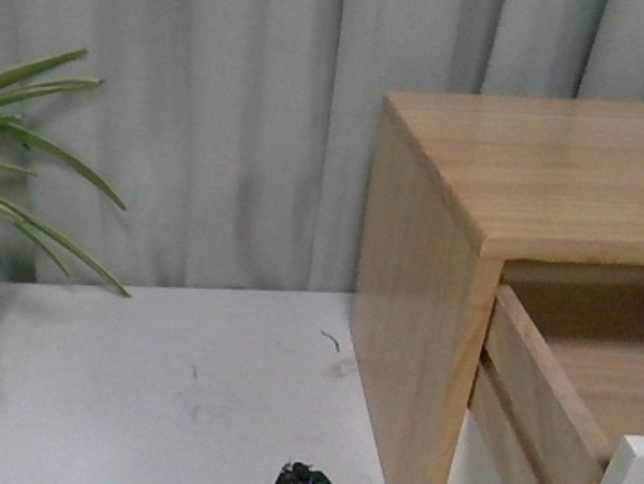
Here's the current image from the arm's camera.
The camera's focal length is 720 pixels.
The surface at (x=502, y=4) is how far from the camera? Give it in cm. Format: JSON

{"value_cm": 59.2}

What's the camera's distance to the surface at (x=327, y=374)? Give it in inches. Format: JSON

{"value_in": 23.0}

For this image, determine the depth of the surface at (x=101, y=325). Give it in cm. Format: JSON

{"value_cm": 61.5}

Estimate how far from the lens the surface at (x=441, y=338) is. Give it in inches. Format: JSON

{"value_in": 14.8}

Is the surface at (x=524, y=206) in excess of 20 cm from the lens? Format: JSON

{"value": true}

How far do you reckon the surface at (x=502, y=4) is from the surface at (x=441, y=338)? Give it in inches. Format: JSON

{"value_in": 12.8}

